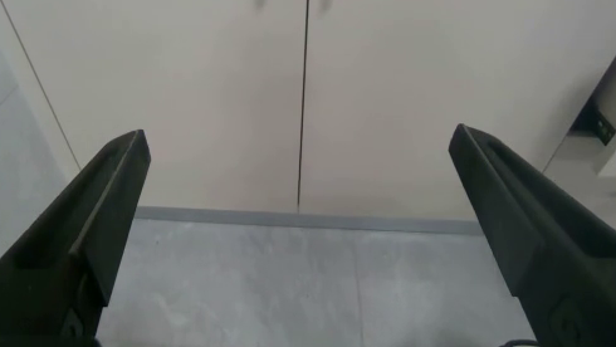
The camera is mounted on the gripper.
Operator: which is nearer, the point at x=444, y=282 or the point at x=171, y=92
Robot: The point at x=171, y=92
Operator: Can you tell how far the cabinet doors located at x=435, y=54 is from the camera? Roughly is fine. Write numbers in words.
Robot: Fifty-five centimetres
Operator: What is the depth value of the point at x=468, y=327? Roughly is fine. Write numbers in words.
Robot: Seventy-seven centimetres
Operator: Measure the point at x=576, y=132 to the cabinet doors located at x=435, y=54, straight line. Roughly is fine. Write numbers in words.
Robot: Twenty-seven centimetres
Operator: distance the point at x=444, y=257 and the point at x=358, y=273
Roughly is fine. Write numbers in words.
Robot: Eighteen centimetres
